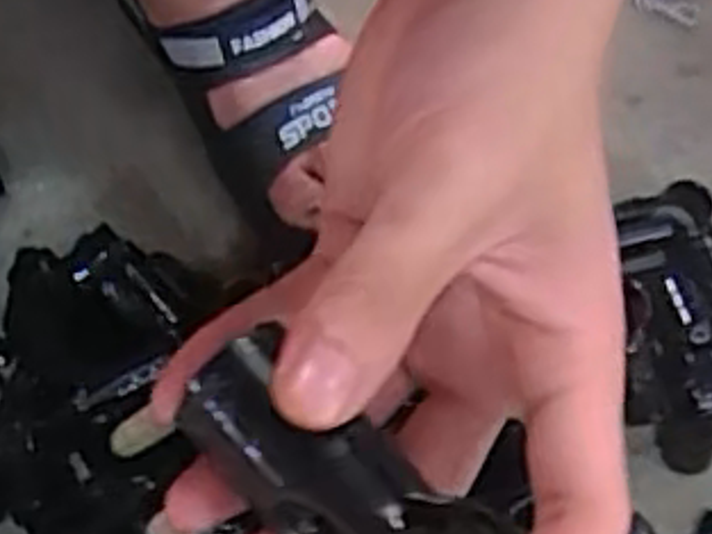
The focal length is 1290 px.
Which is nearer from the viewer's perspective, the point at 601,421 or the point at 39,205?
the point at 601,421

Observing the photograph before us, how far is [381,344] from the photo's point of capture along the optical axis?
0.861 feet

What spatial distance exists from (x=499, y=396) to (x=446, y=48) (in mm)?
81

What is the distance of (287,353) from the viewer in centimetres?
26.1

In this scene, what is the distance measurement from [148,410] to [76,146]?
0.534 metres

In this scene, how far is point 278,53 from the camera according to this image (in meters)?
0.756

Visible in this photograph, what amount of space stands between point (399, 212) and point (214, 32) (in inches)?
19.50

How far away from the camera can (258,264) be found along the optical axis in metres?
0.742

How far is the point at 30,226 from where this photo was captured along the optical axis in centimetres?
75.7

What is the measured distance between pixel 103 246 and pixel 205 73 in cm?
11.8

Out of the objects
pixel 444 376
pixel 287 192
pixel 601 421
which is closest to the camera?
pixel 601 421

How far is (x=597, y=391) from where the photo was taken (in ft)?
0.934

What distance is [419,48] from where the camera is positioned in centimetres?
29.6

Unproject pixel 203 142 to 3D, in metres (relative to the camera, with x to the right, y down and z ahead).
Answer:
(-0.094, -0.077, 0.789)

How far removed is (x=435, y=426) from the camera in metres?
0.313

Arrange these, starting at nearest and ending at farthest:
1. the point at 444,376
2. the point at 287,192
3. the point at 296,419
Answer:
1. the point at 296,419
2. the point at 444,376
3. the point at 287,192

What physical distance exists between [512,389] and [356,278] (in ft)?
0.185

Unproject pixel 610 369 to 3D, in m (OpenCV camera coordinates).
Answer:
(0.056, 0.023, 0.289)

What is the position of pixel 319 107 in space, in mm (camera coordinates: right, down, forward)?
(-21, -92, 752)

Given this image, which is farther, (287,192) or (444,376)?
(287,192)

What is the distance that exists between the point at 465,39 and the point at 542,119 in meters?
0.025

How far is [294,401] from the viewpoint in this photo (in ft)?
0.838

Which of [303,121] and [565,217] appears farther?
[303,121]
